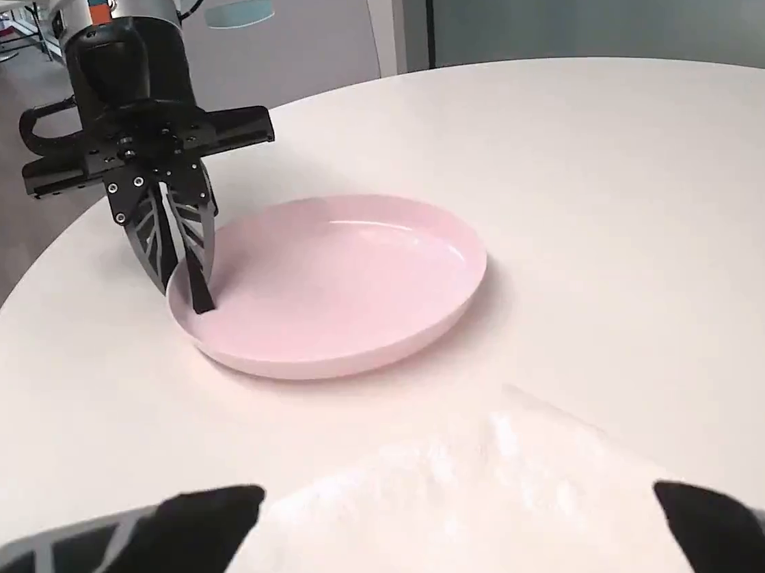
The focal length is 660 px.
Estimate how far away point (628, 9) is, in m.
1.040
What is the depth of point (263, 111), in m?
0.410
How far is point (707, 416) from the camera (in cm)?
30.6
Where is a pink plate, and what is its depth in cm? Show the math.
Position in the image: (336, 285)
Edge pixels: (171, 306), (485, 267)
Size in pixels = √((485 - 171)² + (306 - 267)²) = 316 px
Real size ≈ 18.8 cm
Depth = focal length · real size / size in pixels = 660 · 18.8 / 316 = 39.3 cm
